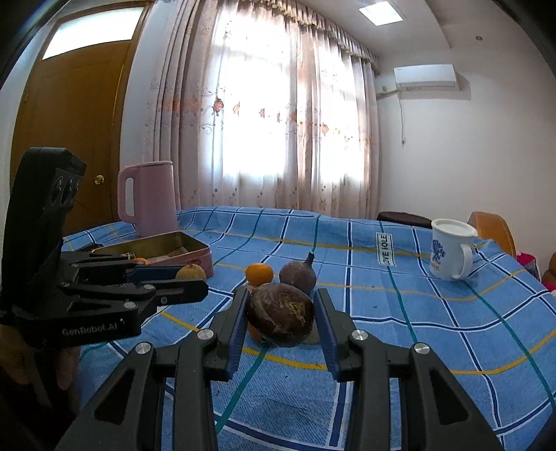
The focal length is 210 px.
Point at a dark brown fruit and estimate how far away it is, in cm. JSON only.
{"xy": [278, 311], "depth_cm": 10.1}
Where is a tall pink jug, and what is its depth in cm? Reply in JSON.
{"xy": [153, 217], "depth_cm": 52.3}
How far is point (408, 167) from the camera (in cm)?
206.0
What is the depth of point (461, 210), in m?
1.649
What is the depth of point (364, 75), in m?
1.840
